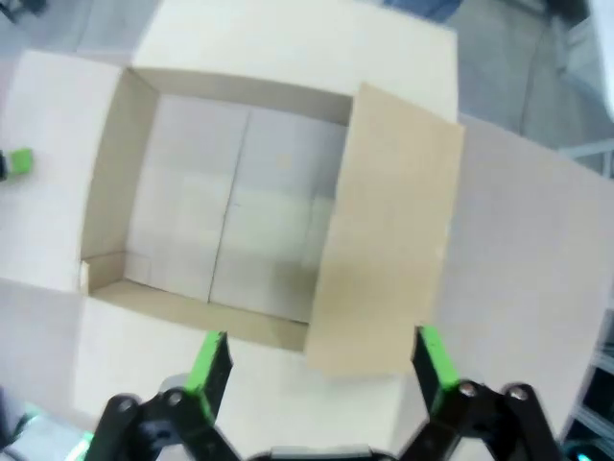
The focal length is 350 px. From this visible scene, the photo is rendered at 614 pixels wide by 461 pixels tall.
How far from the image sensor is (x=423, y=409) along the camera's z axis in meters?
0.42

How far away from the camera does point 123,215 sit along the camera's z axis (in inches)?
14.91

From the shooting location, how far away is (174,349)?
0.31 metres

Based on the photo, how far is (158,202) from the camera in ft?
1.32

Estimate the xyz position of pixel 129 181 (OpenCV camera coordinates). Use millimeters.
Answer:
(-216, -68, 376)

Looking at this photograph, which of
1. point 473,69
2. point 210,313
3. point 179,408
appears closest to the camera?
point 179,408

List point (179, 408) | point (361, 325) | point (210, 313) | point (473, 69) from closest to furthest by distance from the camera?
1. point (179, 408)
2. point (361, 325)
3. point (210, 313)
4. point (473, 69)

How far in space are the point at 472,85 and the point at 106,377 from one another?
1.52m

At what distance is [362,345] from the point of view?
0.28 m

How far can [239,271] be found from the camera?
0.41m

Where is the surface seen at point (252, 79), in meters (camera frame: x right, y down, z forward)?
(-0.054, -0.153, 0.306)

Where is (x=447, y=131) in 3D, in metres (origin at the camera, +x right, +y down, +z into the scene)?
(0.128, -0.099, 0.293)

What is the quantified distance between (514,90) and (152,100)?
4.863 feet

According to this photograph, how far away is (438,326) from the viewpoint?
0.42 m

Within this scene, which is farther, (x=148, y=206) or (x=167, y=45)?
(x=148, y=206)

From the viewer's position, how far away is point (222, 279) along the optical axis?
0.41 meters

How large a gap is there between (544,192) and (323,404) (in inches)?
16.03

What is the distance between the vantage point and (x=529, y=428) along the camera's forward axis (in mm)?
70

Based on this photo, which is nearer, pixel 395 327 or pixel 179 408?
pixel 179 408

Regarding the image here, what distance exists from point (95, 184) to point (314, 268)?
0.26m

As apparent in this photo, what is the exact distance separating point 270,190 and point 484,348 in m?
0.36

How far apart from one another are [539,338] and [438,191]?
326 mm

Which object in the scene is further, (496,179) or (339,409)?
(496,179)
